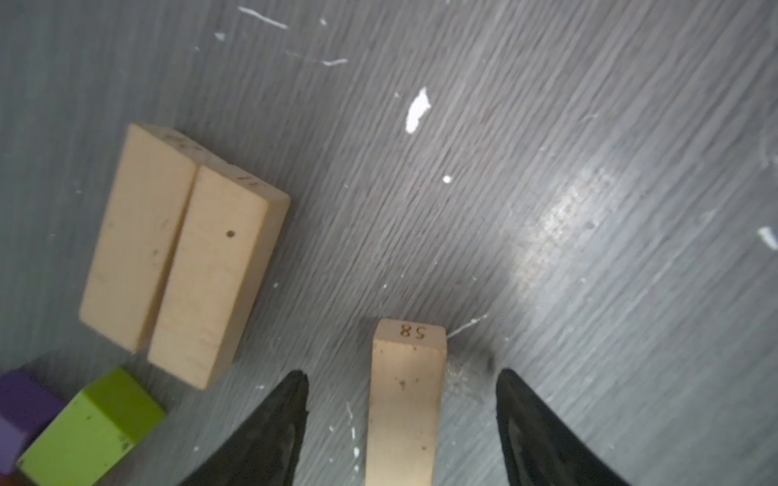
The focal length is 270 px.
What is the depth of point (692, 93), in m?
0.08
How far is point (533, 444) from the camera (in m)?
0.07
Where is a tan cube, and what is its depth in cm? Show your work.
Position in the image: (409, 345)
Opposite edges: (369, 402), (439, 406)
Span in pixels = sqrt((439 - 369)^2 + (406 - 402)^2) = 70 px
Physical span ≈ 2.4 cm
Depth = focal length * physical span / span in pixels = 270 * 2.4 / 70 = 9.3 cm
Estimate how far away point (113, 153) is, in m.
0.10
